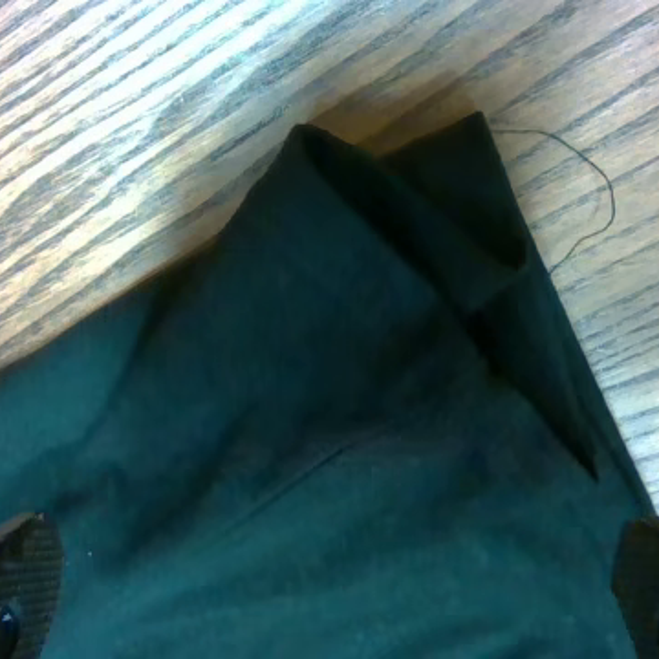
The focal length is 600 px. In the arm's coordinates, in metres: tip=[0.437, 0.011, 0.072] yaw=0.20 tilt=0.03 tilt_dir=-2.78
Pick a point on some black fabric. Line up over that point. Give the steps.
Black fabric: at (308, 440)
Going straight down, the gripper lands at: (347, 353)
Gap right in the image ≈ -0.010 m
Gap up in the image ≈ -0.030 m
Image right, in the arm's axes = (cos(yaw), sin(yaw)) = (cos(0.20), sin(0.20)) = (0.980, 0.199)
Image up, in the arm's axes = (-sin(yaw), cos(yaw)) = (-0.199, 0.980)
Move = gap right × image right + gap up × image up = -0.010 × (0.980, 0.199) + (-0.030) × (-0.199, 0.980) = (-0.004, -0.031) m
Target = tip + move = (0.437, 0.011) + (-0.004, -0.031) = (0.433, -0.020) m
Length of the move = √((-0.004)² + (-0.031)²) = 0.031 m
Lined up before moving (within 0.02 m)? 0.031 ≥ 0.02, so no
